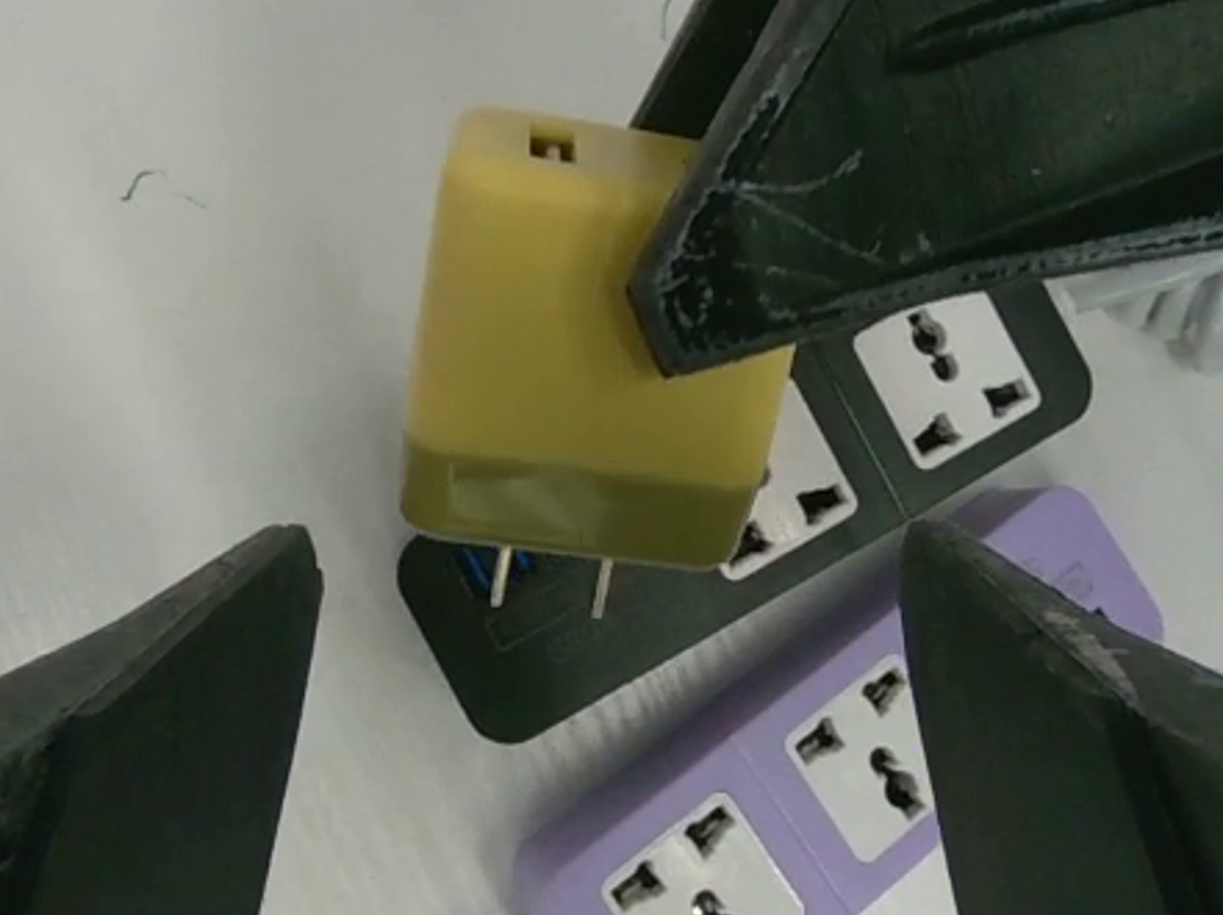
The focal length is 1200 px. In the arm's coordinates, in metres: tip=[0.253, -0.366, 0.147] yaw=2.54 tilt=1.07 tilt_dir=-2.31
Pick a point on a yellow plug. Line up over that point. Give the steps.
Yellow plug: at (542, 328)
Where the gripper would land: (607, 550)
Offset right in the picture ≈ -0.013 m
Offset up in the picture ≈ 0.021 m
Picture right, in the arm's axes = (cos(yaw), sin(yaw)) = (cos(2.54), sin(2.54)) = (-0.824, 0.566)
Picture up, in the arm's axes = (-sin(yaw), cos(yaw)) = (-0.566, -0.824)
Move = offset right × picture right + offset up × picture up = -0.013 × (-0.824, 0.566) + 0.021 × (-0.566, -0.824) = (-0.001, -0.025) m
Goal = tip + move = (0.253, -0.366) + (-0.001, -0.025) = (0.252, -0.391) m
Length of the move = √((-0.001)² + (-0.025)²) = 0.025 m
Lined up before moving (within 0.02 m)? 0.025 ≥ 0.02, so no
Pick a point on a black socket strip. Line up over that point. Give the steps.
Black socket strip: at (983, 384)
Where the gripper would land: (607, 550)
Offset right in the picture ≈ 0.107 m
Offset up in the picture ≈ 0.041 m
Picture right, in the arm's axes = (cos(yaw), sin(yaw)) = (cos(2.54), sin(2.54)) = (-0.824, 0.566)
Picture up, in the arm's axes = (-sin(yaw), cos(yaw)) = (-0.566, -0.824)
Move = offset right × picture right + offset up × picture up = 0.107 × (-0.824, 0.566) + 0.041 × (-0.566, -0.824) = (-0.111, 0.027) m
Goal = tip + move = (0.253, -0.366) + (-0.111, 0.027) = (0.142, -0.339) m
Length of the move = √((-0.111)² + 0.027²) = 0.114 m
Lined up before moving (within 0.02 m)? 0.114 ≥ 0.02, so no
